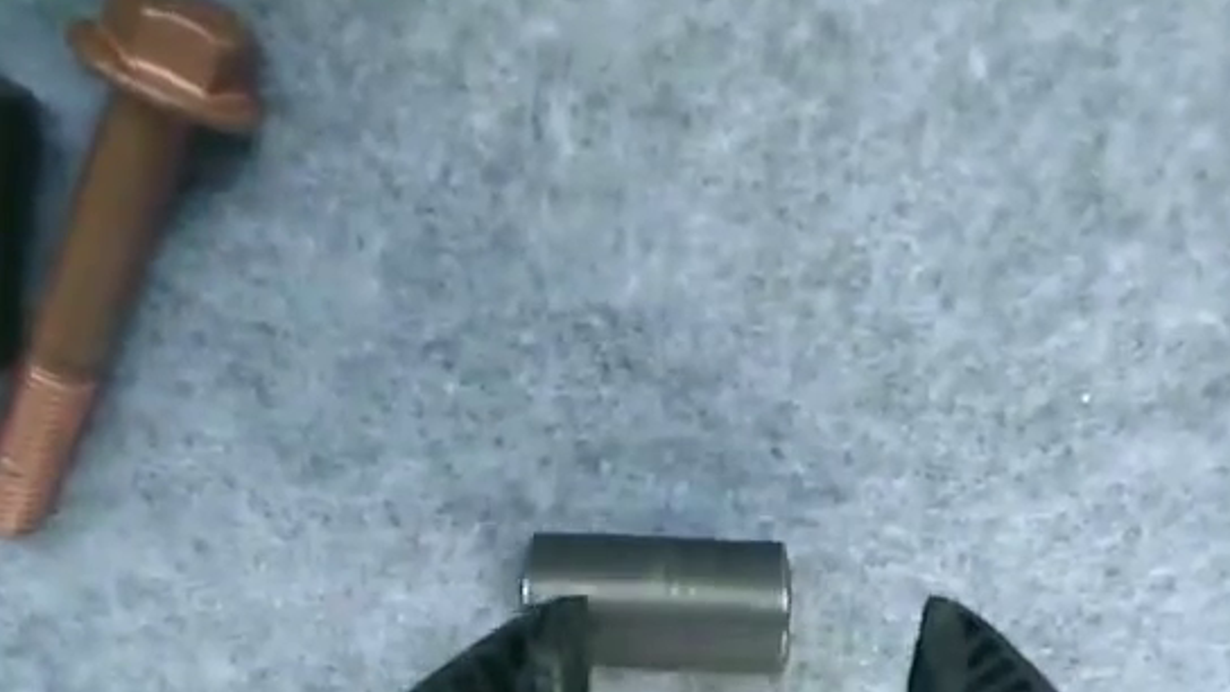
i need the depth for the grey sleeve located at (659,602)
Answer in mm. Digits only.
133
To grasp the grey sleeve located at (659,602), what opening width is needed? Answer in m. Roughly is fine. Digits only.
0.02
